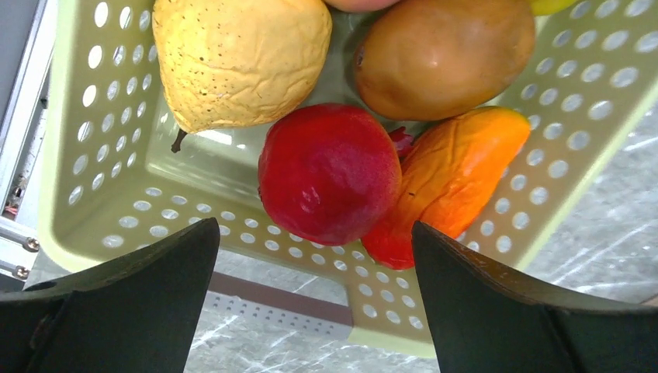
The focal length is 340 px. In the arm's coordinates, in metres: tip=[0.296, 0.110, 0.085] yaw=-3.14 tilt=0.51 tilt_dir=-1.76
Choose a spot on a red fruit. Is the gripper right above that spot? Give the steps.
Red fruit: pixel (330, 174)
Where the gripper would land: (313, 221)
Gap right in the image ~ 0.007 m
Gap up in the image ~ 0.024 m
Image right, in the arm's axes = (cos(yaw), sin(yaw)) = (cos(-3.14), sin(-3.14)) = (-1.000, -0.002)
Image up, in the arm's axes = (-sin(yaw), cos(yaw)) = (0.002, -1.000)
Move = gap right * image right + gap up * image up = 0.007 * (-1.000, -0.002) + 0.024 * (0.002, -1.000) = (-0.007, -0.024) m
Goal = tip + move = (0.296, 0.110) + (-0.007, -0.024) = (0.289, 0.086) m
Length of the move = sqrt((-0.007)**2 + (-0.024)**2) = 0.025 m
Lined up (within 0.02 m)? 0.025 >= 0.02, so no
